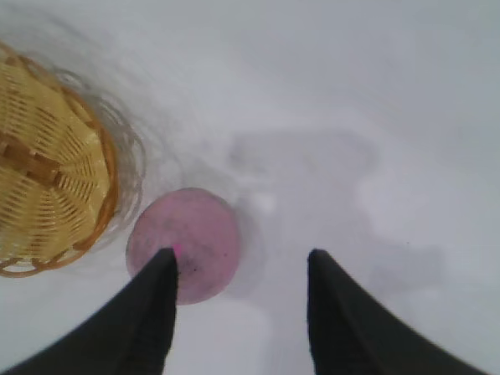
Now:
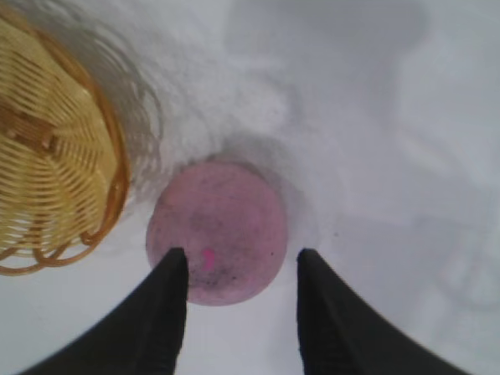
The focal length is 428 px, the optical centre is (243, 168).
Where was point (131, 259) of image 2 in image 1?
[111, 279]
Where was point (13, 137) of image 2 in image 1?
[25, 174]
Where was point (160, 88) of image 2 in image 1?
[146, 138]
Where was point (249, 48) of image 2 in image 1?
[214, 111]
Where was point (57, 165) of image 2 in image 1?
[58, 195]
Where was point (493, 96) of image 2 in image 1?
[386, 145]
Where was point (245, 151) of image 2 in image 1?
[209, 185]
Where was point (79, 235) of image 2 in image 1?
[72, 245]
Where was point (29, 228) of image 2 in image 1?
[30, 245]
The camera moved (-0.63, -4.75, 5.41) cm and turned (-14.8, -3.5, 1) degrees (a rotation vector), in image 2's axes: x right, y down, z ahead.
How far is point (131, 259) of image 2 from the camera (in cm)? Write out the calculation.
In image 1: (111, 279)
Lens distortion: small
Corrected for the turn = (111, 279) rotated by (14.8, 3.5, -1) degrees = (144, 167)
Shift in y = 167 − 259 = -92 px
Pixels from centre = 167 − 168 = -1 px
Depth = (focal length × move down − pixels from centre × move ahead) ÷ shift = (428 × (-4.75) − (-1) × 5.41) ÷ (-92) = (-2033 − (-5.41)) ÷ (-92) = -2027.59 ÷ (-92) = 22.0 cm
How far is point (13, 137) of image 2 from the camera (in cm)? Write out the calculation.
In image 1: (25, 174)
Lens distortion: small
Corrected for the turn = (25, 174) rotated by (14.8, 3.5, -1) degrees = (51, 66)
Shift in y = 66 − 137 = -71 px
Pixels from centre = 66 − 168 = -102 px
Depth = (focal length × move down − pixels from centre × move ahead) ÷ shift = (428 × (-4.75) − (-102) × 5.41) ÷ (-71) = (-2033 − (-551.82)) ÷ (-71) = -1481.18 ÷ (-71) = 20.9 cm
